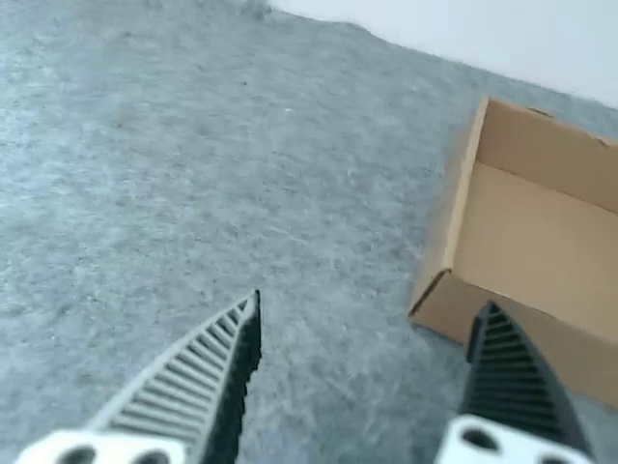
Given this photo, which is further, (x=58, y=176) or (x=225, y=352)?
(x=58, y=176)

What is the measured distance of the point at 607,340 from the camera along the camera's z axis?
0.700 ft

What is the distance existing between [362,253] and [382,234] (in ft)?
0.085

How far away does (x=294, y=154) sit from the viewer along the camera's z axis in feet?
1.184

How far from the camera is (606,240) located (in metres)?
0.341

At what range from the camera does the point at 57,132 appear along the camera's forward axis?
0.342m

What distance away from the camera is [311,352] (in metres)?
0.250

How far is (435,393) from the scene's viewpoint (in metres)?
0.244

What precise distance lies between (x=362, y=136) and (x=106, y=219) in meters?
0.221

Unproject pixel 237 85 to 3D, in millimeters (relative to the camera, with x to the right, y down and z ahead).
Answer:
(-68, -142, 413)

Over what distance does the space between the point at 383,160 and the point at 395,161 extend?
0.010 m

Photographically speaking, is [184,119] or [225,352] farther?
[184,119]

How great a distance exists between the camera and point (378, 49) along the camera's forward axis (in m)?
0.489

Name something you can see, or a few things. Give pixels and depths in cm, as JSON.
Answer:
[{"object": "box", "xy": [541, 233], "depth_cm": 33.6}]

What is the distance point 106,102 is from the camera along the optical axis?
1.221 feet

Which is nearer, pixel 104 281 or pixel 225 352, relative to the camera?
pixel 225 352

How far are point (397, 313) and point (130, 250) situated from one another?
0.573 ft

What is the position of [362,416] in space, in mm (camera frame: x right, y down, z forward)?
(28, 95, 230)
